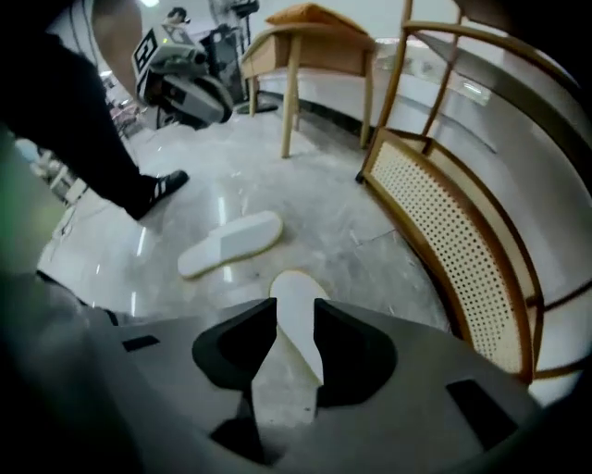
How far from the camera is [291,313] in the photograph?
0.230 meters

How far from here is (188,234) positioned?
0.316 metres

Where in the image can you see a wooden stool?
[314,37]

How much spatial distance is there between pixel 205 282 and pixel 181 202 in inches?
12.09

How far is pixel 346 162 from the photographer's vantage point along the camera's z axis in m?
0.503

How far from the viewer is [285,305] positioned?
232mm

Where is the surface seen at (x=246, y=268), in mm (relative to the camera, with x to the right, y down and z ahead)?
(-109, 75, 277)

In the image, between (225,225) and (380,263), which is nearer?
(380,263)

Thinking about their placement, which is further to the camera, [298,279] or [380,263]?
[380,263]

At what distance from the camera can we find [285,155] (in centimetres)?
50.2

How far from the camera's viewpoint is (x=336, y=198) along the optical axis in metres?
0.388

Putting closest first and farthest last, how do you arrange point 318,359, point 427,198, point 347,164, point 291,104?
point 318,359, point 427,198, point 291,104, point 347,164

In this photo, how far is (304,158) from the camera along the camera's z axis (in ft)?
1.663

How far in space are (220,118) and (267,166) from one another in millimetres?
362

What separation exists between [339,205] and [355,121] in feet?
2.078

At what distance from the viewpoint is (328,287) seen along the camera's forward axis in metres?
0.260

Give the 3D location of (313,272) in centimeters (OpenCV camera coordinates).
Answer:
(2.9, 8.2, 27.5)

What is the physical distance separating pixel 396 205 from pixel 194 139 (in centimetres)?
113.2
